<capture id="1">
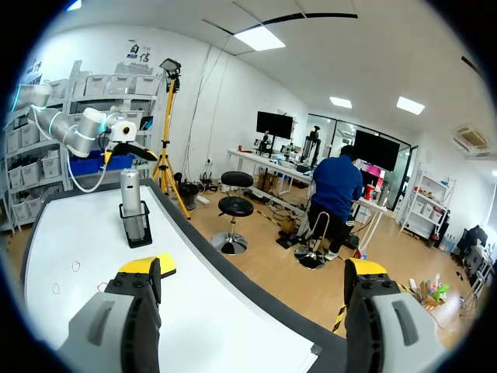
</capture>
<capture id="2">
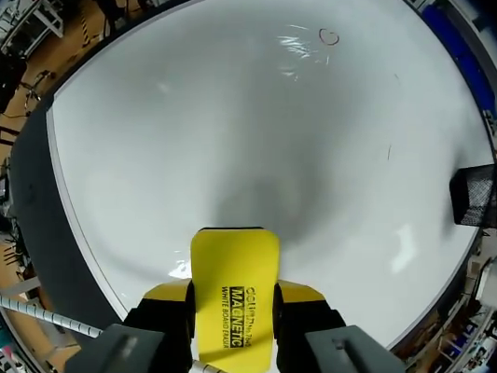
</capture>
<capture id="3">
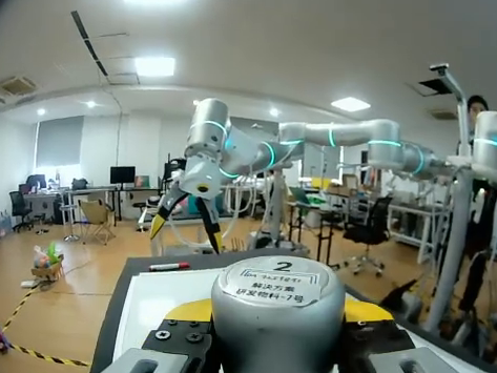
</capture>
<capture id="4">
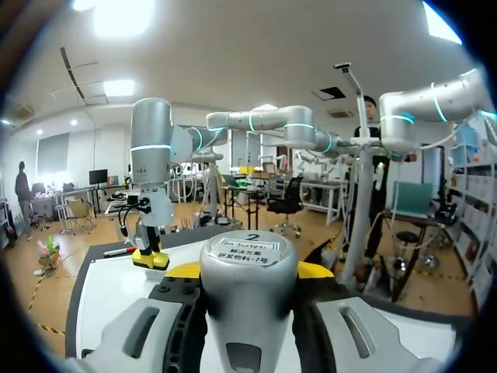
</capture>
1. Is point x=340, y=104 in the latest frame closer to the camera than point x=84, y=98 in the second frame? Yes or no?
No
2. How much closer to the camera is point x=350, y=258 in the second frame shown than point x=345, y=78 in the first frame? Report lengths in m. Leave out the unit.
2.08
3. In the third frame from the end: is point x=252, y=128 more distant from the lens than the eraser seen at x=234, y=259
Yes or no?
Yes
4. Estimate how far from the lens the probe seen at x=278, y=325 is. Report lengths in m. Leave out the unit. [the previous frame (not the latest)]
0.06
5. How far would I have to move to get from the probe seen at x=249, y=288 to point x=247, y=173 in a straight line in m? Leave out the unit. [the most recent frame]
4.87
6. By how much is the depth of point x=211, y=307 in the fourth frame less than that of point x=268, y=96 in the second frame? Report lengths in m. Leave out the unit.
0.10
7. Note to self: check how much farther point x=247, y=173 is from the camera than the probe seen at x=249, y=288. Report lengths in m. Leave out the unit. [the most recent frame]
4.83
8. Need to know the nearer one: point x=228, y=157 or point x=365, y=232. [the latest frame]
point x=365, y=232
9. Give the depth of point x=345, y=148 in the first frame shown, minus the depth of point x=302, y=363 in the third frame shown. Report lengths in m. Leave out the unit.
1.33
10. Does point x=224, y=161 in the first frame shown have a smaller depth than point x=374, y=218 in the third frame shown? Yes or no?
No
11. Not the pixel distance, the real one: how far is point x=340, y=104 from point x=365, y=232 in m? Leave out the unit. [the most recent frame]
3.46
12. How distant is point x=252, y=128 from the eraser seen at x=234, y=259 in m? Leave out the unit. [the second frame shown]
0.12
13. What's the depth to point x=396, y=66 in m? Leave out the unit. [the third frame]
2.11
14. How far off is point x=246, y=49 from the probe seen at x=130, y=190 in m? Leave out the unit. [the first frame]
3.18
